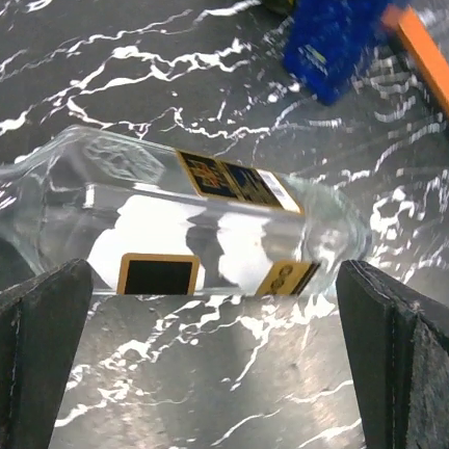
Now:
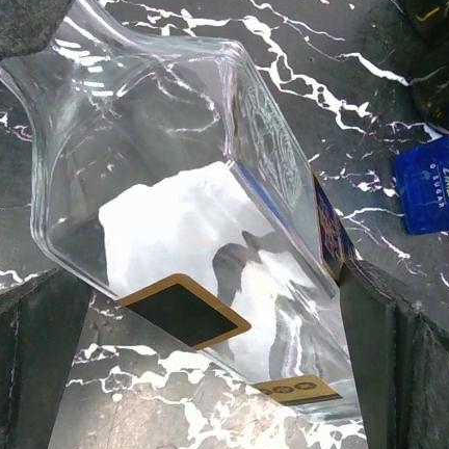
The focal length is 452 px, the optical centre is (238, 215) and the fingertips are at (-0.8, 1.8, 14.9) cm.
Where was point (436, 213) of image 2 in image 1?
[324, 81]
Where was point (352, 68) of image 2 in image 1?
[209, 23]
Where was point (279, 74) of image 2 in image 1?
[160, 70]
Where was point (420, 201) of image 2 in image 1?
[316, 77]
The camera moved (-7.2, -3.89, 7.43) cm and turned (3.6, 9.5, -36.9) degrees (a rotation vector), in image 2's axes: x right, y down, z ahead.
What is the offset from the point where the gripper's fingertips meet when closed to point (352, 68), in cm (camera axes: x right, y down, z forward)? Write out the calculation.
In image 1: (209, 23)
Lens distortion: small
Corrected for the turn = (209, 23) rotated by (-3.6, -9.5, 36.9) degrees = (250, 51)
Parallax in x = 250 - 352 = -102 px
Pixels from centre = 250 - 238 = 12 px
Depth = (focal length · move right - pixels from centre · move ahead) / parallax = (452 · (-7.2) - 12 · 7.43) / (-102) = (-3254.4 - 89.16) / (-102) = -3343.56 / (-102) = 32.8 cm
Right of the camera = (x - centre x) · depth / focal length = (352 - 238) · 32.8 / 452 = 8.3 cm
Down from the camera = (y - centre y) · depth / focal length = (68 - 215) · 32.8 / 452 = -10.7 cm
Offset = (right, down, depth) - fingertips = (8.3, -10.7, 32.8) - (-0.8, 1.8, 14.9) = (9.1, -12.5, 17.9) cm
Would closing now pinch that exact spot? no
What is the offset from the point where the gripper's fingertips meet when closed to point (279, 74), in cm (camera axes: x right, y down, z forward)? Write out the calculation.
In image 1: (160, 70)
Lens distortion: small
Corrected for the turn = (160, 70) rotated by (-3.6, -9.5, 36.9) degrees = (184, 55)
Parallax in x = 184 - 279 = -95 px
Pixels from centre = 184 - 238 = -54 px
Depth = (focal length · move right - pixels from centre · move ahead) / parallax = (452 · (-7.2) - (-54) · 7.43) / (-95) = (-3254.4 - (-401.22)) / (-95) = -2853.18 / (-95) = 30.0 cm
Right of the camera = (x - centre x) · depth / focal length = (279 - 238) · 30.0 / 452 = 2.7 cm
Down from the camera = (y - centre y) · depth / focal length = (74 - 215) · 30.0 / 452 = -9.4 cm
Offset = (right, down, depth) - fingertips = (2.7, -9.4, 30.0) - (-0.8, 1.8, 14.9) = (3.5, -11.2, 15.1) cm
Would closing now pinch that exact spot? no
